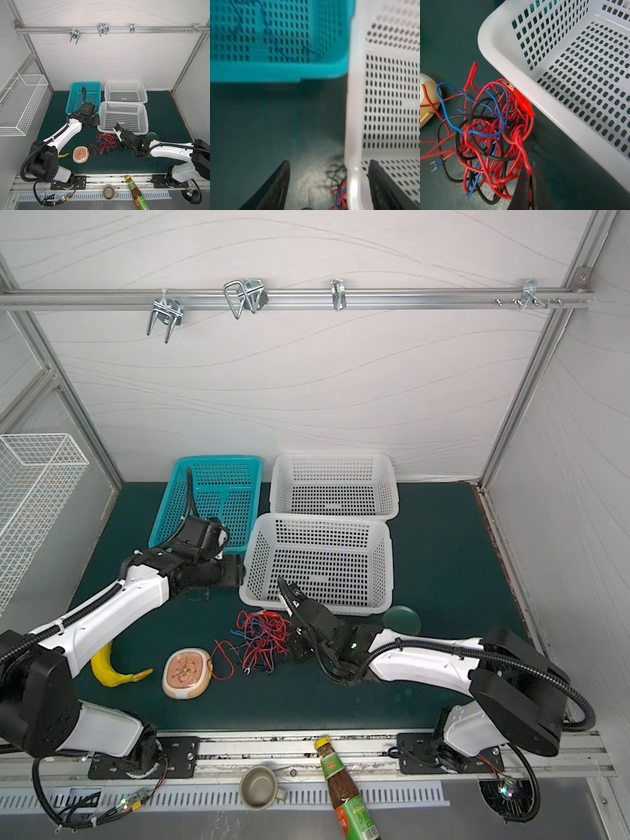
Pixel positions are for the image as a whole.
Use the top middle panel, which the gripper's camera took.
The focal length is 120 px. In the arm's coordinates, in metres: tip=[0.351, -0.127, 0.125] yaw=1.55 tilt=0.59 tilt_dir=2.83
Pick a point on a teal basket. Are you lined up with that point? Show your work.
Teal basket: pixel (253, 71)
Where the gripper would land: (314, 138)
Error right in the picture: about -0.063 m
Error up in the picture: about 0.076 m
Picture right, in the arm's axes = (cos(yaw), sin(yaw)) = (cos(1.55), sin(1.55)) = (0.021, 1.000)
Picture up, in the arm's axes = (-sin(yaw), cos(yaw)) = (-1.000, 0.021)
Move = error right * picture right + error up * picture up = -0.063 * (0.021, 1.000) + 0.076 * (-1.000, 0.021) = (-0.077, -0.061) m
Goal = tip + move = (0.351, -0.127) + (-0.077, -0.061) = (0.274, -0.188) m
Length of the move = sqrt((-0.077)^2 + (-0.061)^2) = 0.098 m
Lined up (within 0.02 m)? 0.098 >= 0.02, so no
